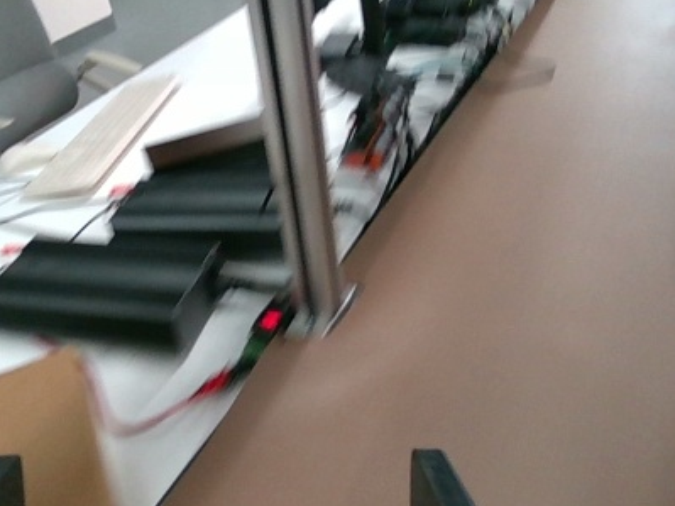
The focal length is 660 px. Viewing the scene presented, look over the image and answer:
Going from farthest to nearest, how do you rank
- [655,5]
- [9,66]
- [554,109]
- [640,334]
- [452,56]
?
1. [9,66]
2. [655,5]
3. [452,56]
4. [554,109]
5. [640,334]

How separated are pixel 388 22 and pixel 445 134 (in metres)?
0.471

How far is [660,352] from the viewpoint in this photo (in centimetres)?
61.1

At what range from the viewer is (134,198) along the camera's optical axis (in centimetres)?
83.1

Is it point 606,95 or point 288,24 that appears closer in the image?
point 288,24

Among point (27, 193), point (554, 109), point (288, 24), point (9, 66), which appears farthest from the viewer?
point (9, 66)

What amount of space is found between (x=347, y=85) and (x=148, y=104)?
39.5 centimetres

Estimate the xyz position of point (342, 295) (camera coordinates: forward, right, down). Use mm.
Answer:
(684, 4, 43)

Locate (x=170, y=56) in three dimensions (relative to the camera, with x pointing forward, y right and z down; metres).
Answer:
(1.516, -0.401, -0.471)

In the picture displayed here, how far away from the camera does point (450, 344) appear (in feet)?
2.112

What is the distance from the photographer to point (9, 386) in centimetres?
56.8

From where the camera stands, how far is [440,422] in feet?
1.865

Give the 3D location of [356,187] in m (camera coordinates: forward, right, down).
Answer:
(0.905, 0.024, -0.091)

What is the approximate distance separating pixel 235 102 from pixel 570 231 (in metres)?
0.687

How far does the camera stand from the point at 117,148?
3.527ft

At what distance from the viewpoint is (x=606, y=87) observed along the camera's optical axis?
3.574 ft

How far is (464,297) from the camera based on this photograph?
698mm

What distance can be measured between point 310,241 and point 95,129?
0.712 meters

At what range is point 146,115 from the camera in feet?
3.884

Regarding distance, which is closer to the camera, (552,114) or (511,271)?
(511,271)

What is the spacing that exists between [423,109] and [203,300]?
54.6cm

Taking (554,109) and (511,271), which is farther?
(554,109)

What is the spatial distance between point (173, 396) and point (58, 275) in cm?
21.2
